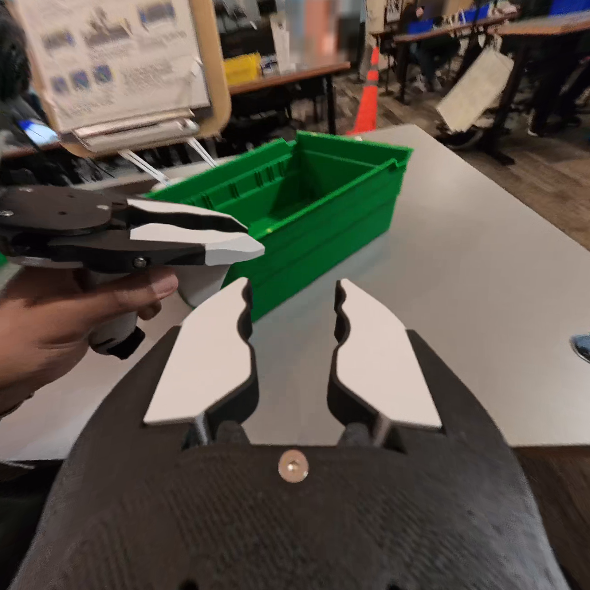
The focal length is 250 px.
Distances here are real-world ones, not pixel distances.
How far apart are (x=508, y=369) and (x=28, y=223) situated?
12.81 inches

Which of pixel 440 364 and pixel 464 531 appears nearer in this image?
pixel 464 531

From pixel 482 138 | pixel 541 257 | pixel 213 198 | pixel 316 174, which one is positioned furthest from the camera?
pixel 482 138

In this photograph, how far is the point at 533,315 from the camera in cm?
22.8

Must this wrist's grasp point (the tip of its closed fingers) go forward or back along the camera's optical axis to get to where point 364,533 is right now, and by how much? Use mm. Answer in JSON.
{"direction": "back", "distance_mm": 104}

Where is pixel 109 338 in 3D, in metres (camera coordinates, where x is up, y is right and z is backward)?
(-0.032, -0.137, -0.183)

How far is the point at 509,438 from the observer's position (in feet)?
0.552

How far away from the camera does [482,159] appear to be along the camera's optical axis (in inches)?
77.20

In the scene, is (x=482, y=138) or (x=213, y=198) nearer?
(x=213, y=198)

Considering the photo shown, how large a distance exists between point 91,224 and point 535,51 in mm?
2702

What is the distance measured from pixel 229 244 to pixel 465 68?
5147 mm

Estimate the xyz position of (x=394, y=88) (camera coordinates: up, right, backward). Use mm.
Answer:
(3513, 1690, -4221)

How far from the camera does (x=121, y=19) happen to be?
0.379 meters

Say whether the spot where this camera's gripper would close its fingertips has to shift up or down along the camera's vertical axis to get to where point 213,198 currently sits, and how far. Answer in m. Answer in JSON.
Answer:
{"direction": "up", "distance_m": 0.136}

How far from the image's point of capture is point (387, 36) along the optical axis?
12.726 feet

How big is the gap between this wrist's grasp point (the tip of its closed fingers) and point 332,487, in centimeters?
10.8

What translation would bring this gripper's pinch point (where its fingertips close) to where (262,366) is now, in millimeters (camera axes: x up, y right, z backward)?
(-76, -31, -93)

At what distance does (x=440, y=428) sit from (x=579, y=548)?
0.987 meters

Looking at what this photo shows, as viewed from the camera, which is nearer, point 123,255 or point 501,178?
point 123,255

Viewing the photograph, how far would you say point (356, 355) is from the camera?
0.082 metres

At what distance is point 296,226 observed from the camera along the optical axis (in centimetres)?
23.2

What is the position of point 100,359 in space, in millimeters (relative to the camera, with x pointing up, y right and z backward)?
(-73, -218, -278)

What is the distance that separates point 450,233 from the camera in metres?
0.327

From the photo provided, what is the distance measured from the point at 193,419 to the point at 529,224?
42.5cm

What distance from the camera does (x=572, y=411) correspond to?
0.173 meters

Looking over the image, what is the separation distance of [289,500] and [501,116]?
2.706 m

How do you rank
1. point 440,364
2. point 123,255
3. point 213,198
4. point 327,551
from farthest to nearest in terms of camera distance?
point 213,198 → point 123,255 → point 440,364 → point 327,551
